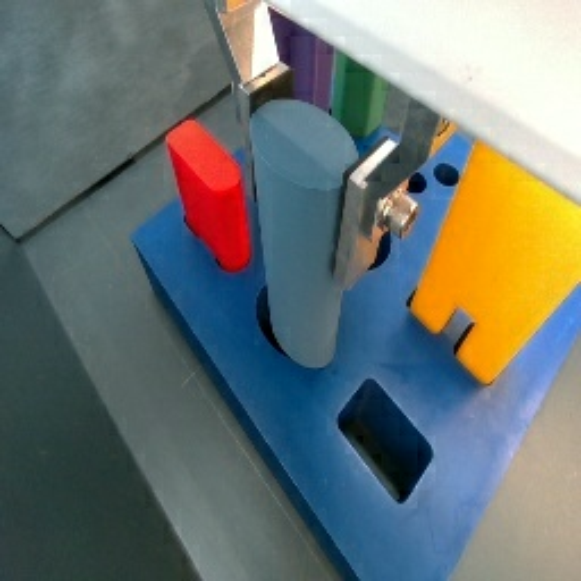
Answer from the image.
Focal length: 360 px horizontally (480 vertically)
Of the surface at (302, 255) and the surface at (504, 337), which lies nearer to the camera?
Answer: The surface at (302, 255)
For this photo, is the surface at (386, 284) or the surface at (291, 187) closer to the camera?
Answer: The surface at (291, 187)
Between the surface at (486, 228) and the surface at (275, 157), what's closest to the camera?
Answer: The surface at (275, 157)
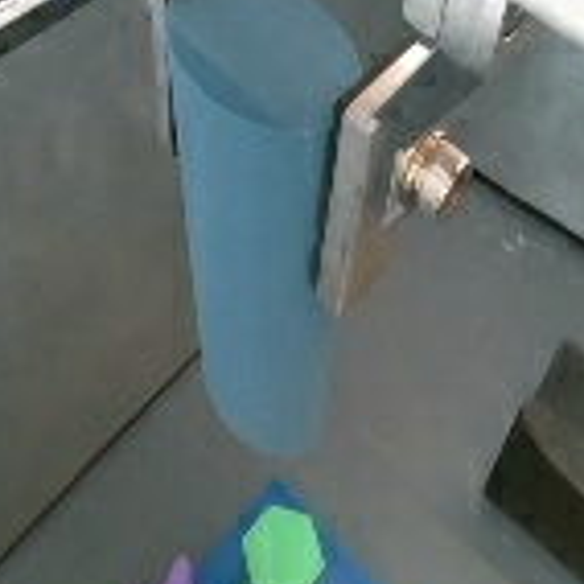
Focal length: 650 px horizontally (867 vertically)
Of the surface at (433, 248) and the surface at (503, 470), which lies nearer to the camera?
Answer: The surface at (503, 470)
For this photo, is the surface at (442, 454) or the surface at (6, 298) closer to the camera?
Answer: The surface at (6, 298)
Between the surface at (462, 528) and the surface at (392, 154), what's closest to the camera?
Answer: The surface at (392, 154)
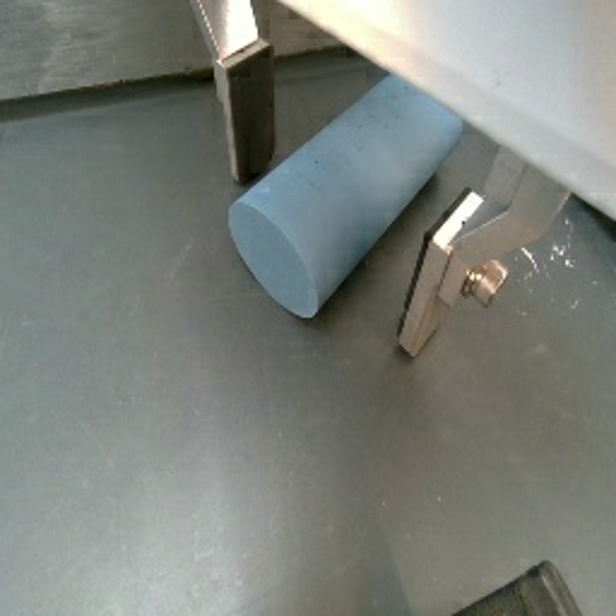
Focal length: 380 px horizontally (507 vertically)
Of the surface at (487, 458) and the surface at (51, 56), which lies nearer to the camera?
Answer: The surface at (487, 458)
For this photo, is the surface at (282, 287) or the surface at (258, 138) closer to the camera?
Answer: The surface at (282, 287)
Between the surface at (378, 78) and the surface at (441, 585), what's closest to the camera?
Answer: The surface at (441, 585)
